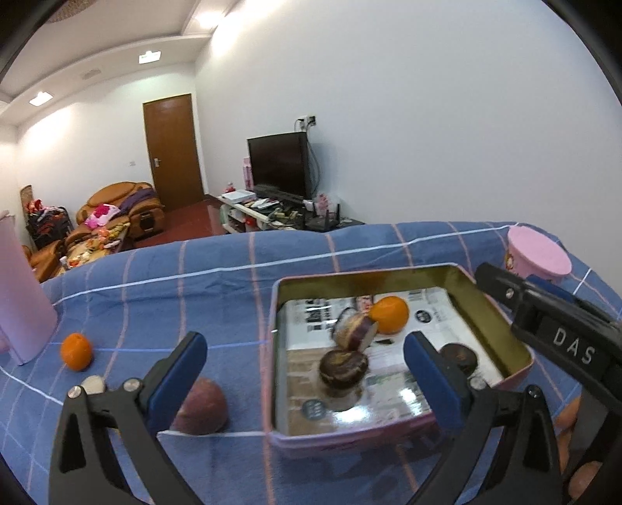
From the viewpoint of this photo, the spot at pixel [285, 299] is 23.5 cm away.
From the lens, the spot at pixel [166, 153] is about 321.1 cm away.
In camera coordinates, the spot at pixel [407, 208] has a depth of 109.2 cm.
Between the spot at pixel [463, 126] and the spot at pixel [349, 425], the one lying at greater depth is the spot at pixel [463, 126].
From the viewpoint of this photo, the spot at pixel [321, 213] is 135.0 cm away.
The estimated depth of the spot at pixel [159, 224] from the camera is 269.7 cm.
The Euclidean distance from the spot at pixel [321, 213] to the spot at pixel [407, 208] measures 48.9 cm.
